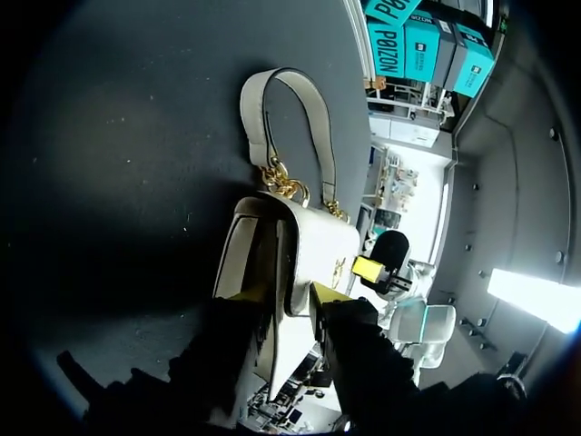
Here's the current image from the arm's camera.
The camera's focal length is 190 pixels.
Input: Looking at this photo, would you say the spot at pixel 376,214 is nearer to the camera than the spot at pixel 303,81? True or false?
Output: False
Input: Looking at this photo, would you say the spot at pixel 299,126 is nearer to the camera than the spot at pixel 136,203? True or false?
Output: False
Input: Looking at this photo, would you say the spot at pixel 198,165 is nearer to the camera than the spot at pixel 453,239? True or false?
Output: True
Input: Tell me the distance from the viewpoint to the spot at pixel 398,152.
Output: 4203 millimetres
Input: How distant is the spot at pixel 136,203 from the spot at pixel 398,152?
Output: 5291 millimetres
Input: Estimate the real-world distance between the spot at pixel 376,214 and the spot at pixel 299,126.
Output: 4651 millimetres
